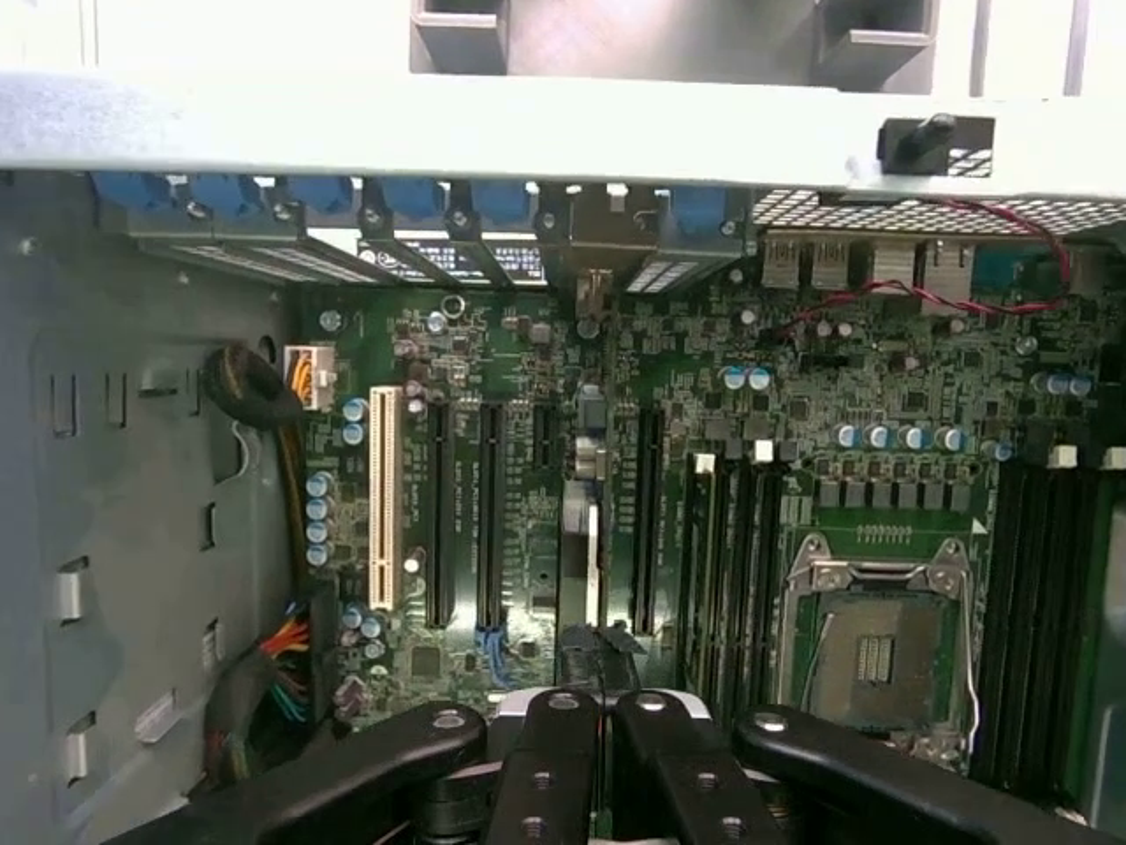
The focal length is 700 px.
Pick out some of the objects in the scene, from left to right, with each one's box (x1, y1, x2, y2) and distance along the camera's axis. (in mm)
- cylindrical capacitor: [306, 470, 334, 498]; 268 mm
- cylindrical capacitor: [306, 544, 333, 567]; 269 mm
- cylindrical capacitor: [306, 498, 331, 521]; 268 mm
- cylindrical capacitor: [306, 521, 331, 544]; 268 mm
- cylindrical capacitor: [341, 422, 364, 445]; 266 mm
- cylindrical capacitor: [341, 398, 368, 422]; 266 mm
- cylindrical capacitor: [359, 616, 384, 639]; 273 mm
- white PCI slot: [368, 387, 403, 609]; 258 mm
- black memory slot: [426, 403, 456, 628]; 273 mm
- black memory slot: [477, 403, 505, 628]; 270 mm
- black memory slot: [630, 408, 665, 636]; 269 mm
- cylindrical capacitor: [721, 366, 748, 391]; 265 mm
- cylindrical capacitor: [748, 366, 772, 391]; 262 mm
- cylindrical capacitor: [832, 424, 860, 449]; 266 mm
- cylindrical capacitor: [864, 424, 890, 449]; 264 mm
- cylindrical capacitor: [897, 426, 929, 451]; 264 mm
- cylindrical capacitor: [934, 426, 966, 452]; 264 mm
- cylindrical capacitor: [1068, 375, 1094, 398]; 262 mm

